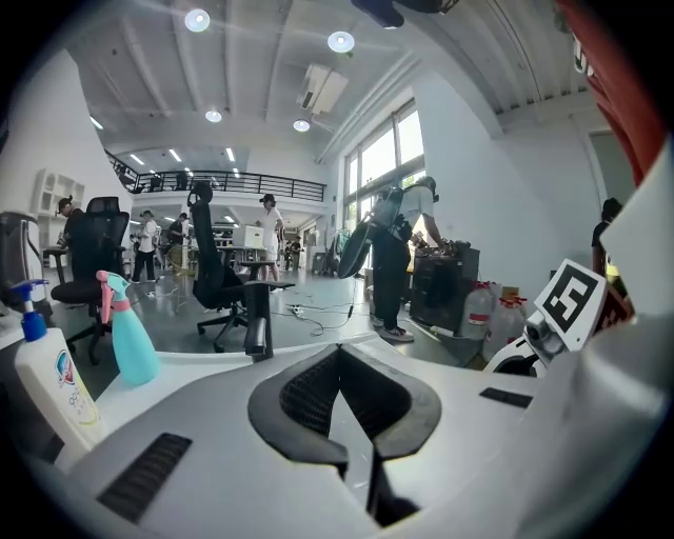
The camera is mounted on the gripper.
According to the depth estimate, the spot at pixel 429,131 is 2.16 m from the camera.
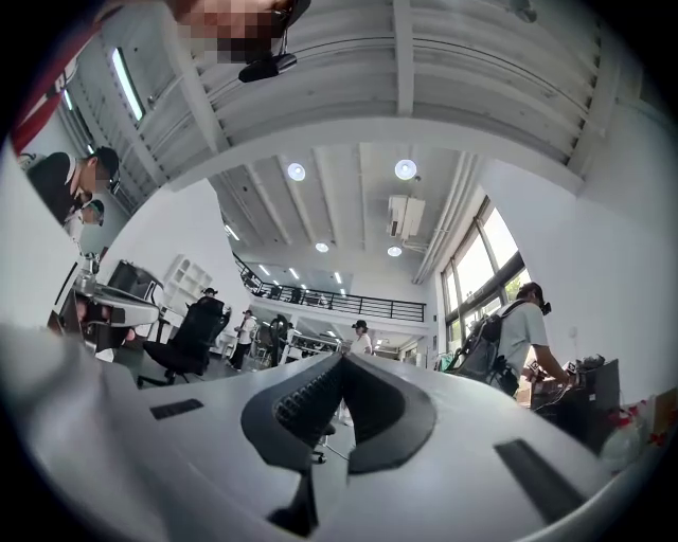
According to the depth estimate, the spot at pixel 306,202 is 6.47 m from the camera.
